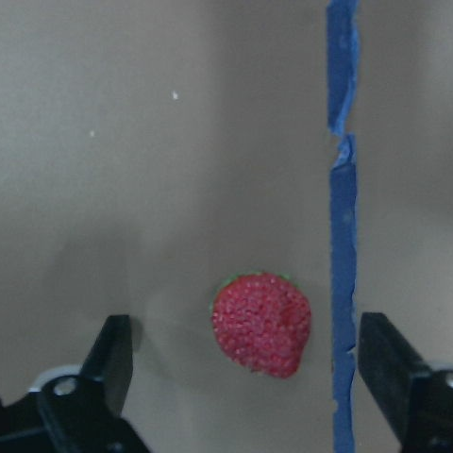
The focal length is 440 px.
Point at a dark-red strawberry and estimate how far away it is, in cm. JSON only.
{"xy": [260, 313], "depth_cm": 14.0}
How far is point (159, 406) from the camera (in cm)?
16.2
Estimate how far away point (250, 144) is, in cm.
13.3
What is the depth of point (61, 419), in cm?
9.2
